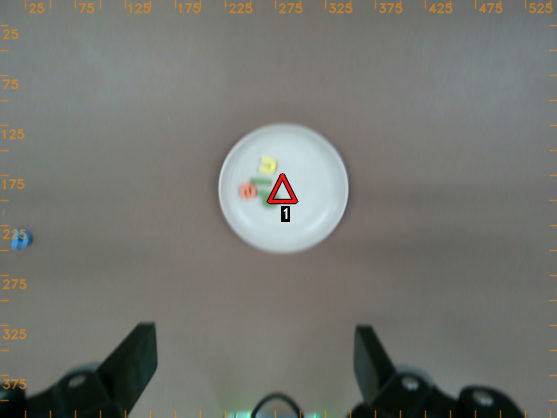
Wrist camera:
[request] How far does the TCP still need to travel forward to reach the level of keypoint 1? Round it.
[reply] 38 cm
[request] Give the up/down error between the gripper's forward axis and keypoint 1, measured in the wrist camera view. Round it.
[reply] up by 5 cm
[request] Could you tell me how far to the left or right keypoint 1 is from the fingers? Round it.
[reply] right by 2 cm
